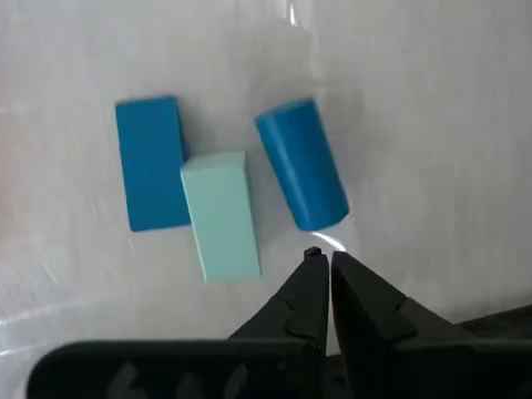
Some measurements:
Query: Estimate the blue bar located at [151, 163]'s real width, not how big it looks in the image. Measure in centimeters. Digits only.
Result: 2.9
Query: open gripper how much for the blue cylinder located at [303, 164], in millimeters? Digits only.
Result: 27
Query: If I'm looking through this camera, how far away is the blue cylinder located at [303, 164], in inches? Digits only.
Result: 6.4
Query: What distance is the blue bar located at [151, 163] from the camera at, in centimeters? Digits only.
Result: 16.9
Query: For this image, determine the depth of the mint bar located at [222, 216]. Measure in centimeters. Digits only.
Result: 16.5
